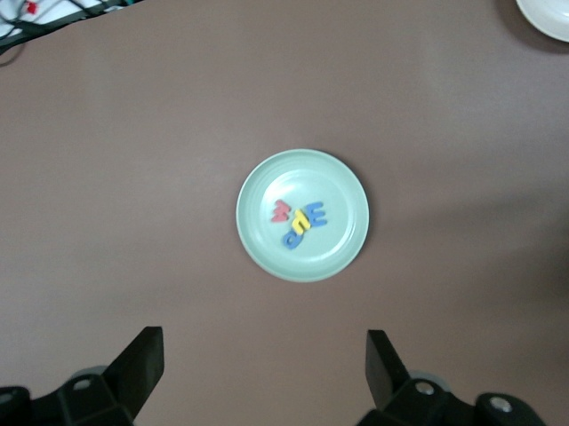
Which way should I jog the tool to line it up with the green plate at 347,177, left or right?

right

